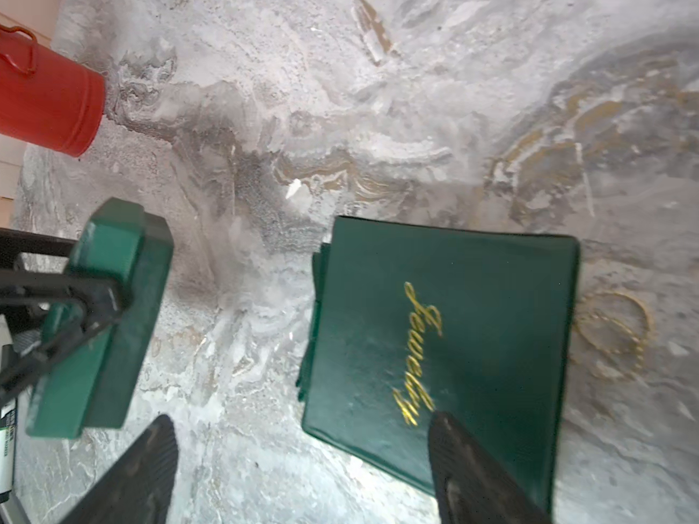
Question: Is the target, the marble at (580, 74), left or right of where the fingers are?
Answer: Right.

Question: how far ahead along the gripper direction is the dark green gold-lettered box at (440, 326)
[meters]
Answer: 0.035 meters.

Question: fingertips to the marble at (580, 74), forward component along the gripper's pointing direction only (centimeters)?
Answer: 9.0 centimeters.

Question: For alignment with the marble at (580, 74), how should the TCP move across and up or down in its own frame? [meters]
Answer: Right 0.106 meters, up 0.076 meters.

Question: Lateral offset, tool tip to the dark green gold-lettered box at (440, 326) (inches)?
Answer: Right 1.8 inches.

